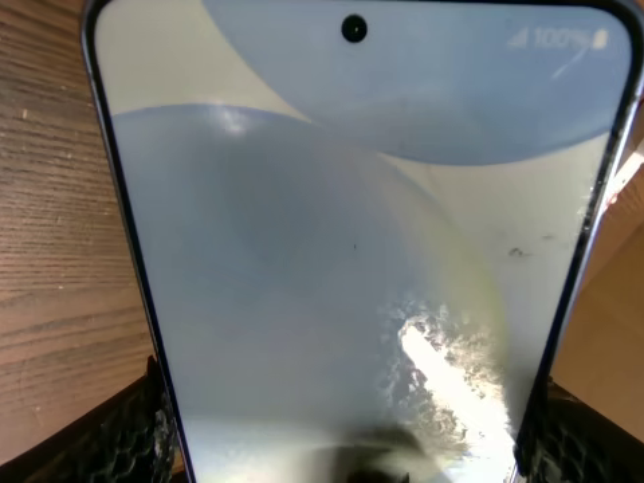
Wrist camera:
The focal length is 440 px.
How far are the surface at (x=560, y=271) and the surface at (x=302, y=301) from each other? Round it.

4 cm

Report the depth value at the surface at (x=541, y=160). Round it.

6 cm

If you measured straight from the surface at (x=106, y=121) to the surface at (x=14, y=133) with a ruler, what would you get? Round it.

11 cm

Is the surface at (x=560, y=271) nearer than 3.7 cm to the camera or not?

No

